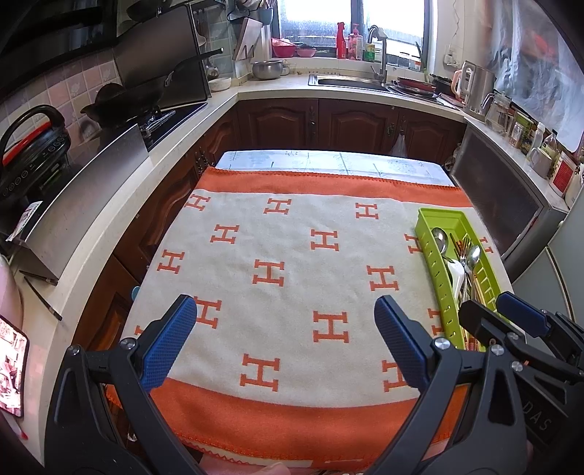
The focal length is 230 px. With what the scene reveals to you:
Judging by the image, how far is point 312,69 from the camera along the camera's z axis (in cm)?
113.1

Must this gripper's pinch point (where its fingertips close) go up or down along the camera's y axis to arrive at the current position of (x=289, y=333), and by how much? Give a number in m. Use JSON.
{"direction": "down", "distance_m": 0.098}

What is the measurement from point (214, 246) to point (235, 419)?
0.274 meters

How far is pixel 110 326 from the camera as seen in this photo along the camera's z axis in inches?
11.43

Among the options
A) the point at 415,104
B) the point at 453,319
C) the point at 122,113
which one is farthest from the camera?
the point at 415,104

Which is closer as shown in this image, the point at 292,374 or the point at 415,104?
the point at 292,374

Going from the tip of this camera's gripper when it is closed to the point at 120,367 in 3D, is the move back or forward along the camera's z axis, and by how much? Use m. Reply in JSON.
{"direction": "back", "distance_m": 0.080}

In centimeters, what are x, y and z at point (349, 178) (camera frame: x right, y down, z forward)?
(14.6, -11.9, 49.4)

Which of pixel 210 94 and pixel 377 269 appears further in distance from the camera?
pixel 210 94

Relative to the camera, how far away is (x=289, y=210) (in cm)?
42.7

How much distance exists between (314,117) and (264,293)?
2.697 ft

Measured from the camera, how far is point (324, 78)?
105.4cm

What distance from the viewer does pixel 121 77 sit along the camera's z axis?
0.630 meters

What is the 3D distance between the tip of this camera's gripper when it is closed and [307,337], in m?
0.169

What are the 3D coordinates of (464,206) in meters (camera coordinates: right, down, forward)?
(0.431, -0.056, 0.417)

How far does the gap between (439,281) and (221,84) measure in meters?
1.111

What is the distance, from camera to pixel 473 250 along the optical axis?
290mm

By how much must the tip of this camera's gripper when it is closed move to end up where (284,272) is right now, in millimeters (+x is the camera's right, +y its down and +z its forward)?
(-3, 29, 202)

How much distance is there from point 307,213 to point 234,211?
14.1 cm

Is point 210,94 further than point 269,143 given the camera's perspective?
No

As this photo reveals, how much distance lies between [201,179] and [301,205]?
0.249 metres

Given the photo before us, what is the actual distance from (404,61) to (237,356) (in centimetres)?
171.3

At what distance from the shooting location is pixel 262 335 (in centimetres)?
26.6

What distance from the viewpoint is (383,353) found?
0.237 m

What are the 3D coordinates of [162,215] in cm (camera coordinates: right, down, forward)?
(-29.1, -3.3, 46.9)

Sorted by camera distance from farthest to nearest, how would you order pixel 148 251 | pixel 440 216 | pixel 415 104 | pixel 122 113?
pixel 415 104 → pixel 122 113 → pixel 148 251 → pixel 440 216

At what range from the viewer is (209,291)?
313 mm
